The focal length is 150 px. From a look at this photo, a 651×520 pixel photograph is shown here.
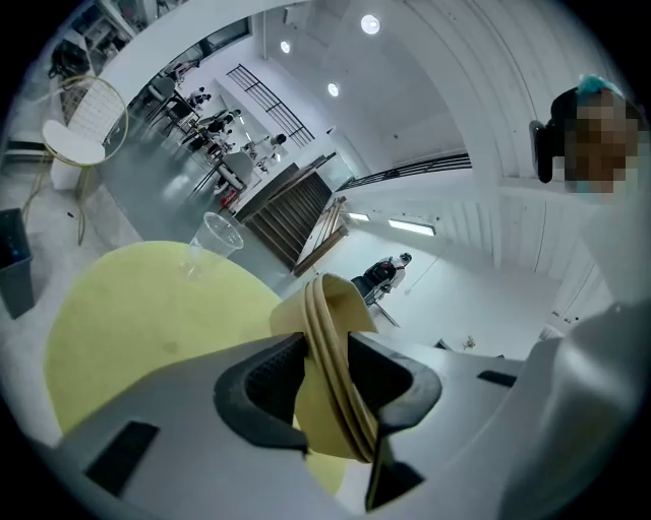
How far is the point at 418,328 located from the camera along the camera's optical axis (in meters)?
1.841

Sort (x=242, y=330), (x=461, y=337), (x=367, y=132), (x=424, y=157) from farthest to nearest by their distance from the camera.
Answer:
(x=367, y=132), (x=424, y=157), (x=461, y=337), (x=242, y=330)

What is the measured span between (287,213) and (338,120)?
5.558 meters

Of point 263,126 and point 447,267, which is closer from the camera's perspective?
point 447,267

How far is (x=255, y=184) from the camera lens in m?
2.140

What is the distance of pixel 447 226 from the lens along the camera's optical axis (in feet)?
7.409

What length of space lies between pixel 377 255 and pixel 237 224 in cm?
302.8

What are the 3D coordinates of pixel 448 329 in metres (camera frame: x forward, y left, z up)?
(1.550, -1.551, -0.876)

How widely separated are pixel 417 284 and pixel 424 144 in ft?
15.598

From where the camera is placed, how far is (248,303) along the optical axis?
0.370m

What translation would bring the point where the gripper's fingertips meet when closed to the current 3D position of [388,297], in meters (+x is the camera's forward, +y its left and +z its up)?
(2.505, -1.115, -0.604)

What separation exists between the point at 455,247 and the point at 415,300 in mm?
1233

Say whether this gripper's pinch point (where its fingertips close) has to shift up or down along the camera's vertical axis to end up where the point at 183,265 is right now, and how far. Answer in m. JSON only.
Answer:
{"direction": "up", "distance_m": 0.043}

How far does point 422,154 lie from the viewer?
163.13 inches

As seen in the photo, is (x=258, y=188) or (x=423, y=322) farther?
(x=258, y=188)

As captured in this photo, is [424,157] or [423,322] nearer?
[423,322]

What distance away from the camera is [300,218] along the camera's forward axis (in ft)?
11.889

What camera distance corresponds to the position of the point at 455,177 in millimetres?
1488

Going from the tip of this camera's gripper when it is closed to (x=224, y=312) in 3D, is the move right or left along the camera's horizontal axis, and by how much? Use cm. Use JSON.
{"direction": "left", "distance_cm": 21.7}

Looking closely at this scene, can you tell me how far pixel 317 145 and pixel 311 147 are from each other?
0.298 m

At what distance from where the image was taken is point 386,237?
3860 millimetres

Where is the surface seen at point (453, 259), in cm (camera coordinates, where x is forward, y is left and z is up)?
(215.6, -214.4, 1.9)

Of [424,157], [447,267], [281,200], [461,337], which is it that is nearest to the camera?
[461,337]

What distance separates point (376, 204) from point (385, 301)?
2.479 meters

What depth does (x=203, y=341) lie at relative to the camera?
191 mm

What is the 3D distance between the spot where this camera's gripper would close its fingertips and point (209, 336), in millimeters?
236

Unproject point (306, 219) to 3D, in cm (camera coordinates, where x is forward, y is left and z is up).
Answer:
(382.4, 47.9, 104.2)
